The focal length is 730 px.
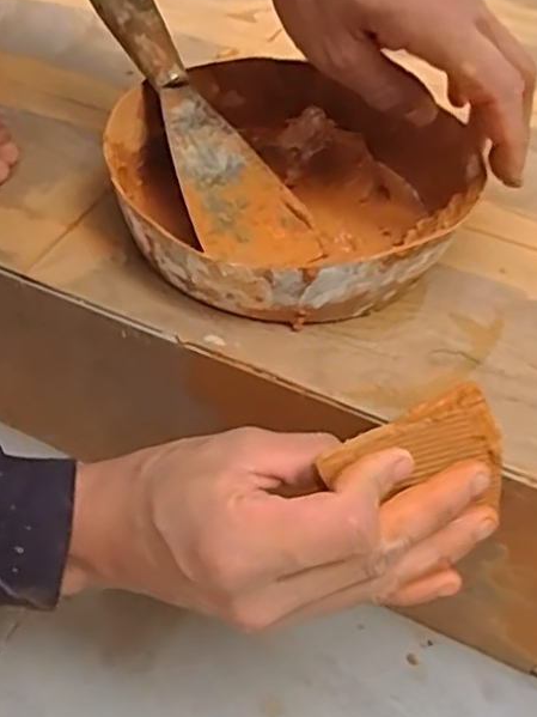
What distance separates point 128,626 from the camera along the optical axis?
0.392 m

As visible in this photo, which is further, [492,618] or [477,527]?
[492,618]

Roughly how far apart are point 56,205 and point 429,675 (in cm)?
32.1

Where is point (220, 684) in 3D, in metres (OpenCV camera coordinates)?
(-0.025, 0.168, 0.379)

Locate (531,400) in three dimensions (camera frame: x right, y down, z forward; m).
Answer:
(0.115, 0.018, 0.332)

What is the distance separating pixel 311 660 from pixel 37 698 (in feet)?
0.469

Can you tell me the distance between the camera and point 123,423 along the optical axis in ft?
1.255

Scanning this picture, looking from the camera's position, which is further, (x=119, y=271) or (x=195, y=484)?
(x=119, y=271)

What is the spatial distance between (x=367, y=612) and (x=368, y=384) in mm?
159

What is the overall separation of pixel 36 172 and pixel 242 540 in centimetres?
25.9

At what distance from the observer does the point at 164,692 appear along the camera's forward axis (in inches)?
14.71

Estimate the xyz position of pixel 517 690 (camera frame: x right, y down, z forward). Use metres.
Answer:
(0.130, 0.174, 0.399)

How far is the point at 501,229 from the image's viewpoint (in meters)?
0.414

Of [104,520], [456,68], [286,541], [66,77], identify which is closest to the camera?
[286,541]

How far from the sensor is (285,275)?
12.41 inches

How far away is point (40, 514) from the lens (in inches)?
11.08

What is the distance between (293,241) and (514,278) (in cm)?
11.6

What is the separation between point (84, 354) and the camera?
371mm

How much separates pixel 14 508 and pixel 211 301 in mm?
128

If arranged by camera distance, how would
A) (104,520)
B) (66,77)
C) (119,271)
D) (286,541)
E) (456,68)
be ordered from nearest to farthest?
(286,541) < (104,520) < (456,68) < (119,271) < (66,77)

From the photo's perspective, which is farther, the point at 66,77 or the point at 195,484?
the point at 66,77

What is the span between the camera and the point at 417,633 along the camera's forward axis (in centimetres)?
41.3

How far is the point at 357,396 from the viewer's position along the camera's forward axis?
32.0 centimetres
